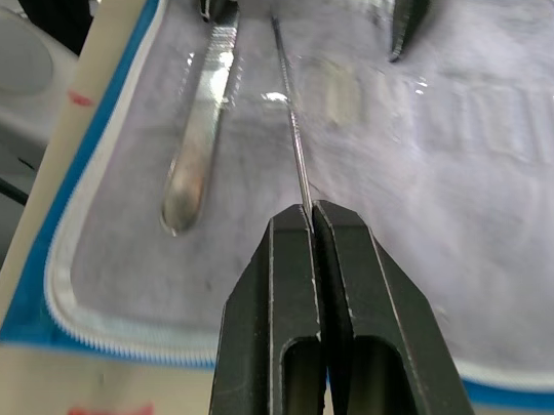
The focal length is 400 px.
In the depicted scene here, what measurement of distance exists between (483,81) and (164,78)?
4.67 inches

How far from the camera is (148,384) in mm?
106

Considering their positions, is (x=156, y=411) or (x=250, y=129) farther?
(x=250, y=129)

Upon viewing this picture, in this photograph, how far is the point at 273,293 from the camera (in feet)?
0.21

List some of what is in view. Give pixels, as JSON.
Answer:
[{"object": "thin needle-like probe", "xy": [292, 117]}]

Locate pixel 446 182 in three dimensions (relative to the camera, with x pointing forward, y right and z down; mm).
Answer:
(133, 56, -8)

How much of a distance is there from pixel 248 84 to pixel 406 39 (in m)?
0.06

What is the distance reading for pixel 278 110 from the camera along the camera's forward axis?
139mm

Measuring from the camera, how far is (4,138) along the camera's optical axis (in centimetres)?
28.7

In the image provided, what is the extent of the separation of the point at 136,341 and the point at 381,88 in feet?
0.38

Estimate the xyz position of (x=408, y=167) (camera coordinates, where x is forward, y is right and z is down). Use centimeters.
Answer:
(13.4, 4.4, -1.3)

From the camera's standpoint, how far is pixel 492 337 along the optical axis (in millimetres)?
115

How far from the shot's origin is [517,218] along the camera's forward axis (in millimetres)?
130

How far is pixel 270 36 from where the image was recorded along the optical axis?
15.2cm

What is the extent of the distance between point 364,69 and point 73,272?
0.12 m

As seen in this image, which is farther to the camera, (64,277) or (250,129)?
(250,129)

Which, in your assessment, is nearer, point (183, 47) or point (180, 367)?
point (180, 367)

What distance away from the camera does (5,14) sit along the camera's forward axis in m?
0.28
